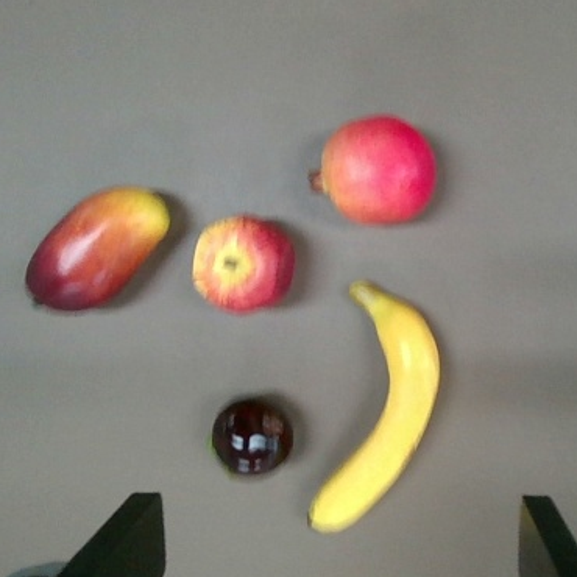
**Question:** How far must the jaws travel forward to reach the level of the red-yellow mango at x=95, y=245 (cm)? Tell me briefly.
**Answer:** 27.1 centimetres from the fingertips.

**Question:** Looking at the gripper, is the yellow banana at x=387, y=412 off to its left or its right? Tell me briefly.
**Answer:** That's right.

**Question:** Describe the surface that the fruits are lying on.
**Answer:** A plain, smooth grey surface.

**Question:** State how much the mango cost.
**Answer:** Can't tell its price from a photo.

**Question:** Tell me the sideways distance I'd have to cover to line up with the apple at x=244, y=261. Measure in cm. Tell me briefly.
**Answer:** Estimate: 8.2 centimetres left.

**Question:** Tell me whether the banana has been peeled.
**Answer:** No, the banana isn't peeled.

